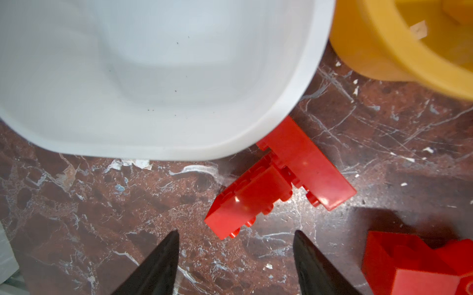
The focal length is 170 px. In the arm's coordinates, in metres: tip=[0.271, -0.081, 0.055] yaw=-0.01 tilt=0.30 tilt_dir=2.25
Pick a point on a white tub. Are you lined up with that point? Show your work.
White tub: pixel (294, 102)
Where the gripper would land: (239, 219)
Error right in the picture ≈ 0.024 m
Error up in the picture ≈ 0.072 m
Picture right, in the arm's axes = (cos(yaw), sin(yaw)) = (cos(-0.01), sin(-0.01)) = (1.000, -0.010)
Picture up, in the arm's axes = (-sin(yaw), cos(yaw)) = (0.010, 1.000)
Move = error right · picture right + error up · picture up = 0.024 · (1.000, -0.010) + 0.072 · (0.010, 1.000) = (0.025, 0.072) m
Goal = tip + move = (0.271, -0.081) + (0.025, 0.072) = (0.296, -0.009) m
Length of the move = √(0.025² + 0.072²) = 0.076 m
Lined up (within 0.02 m)? 0.076 ≥ 0.02, so no
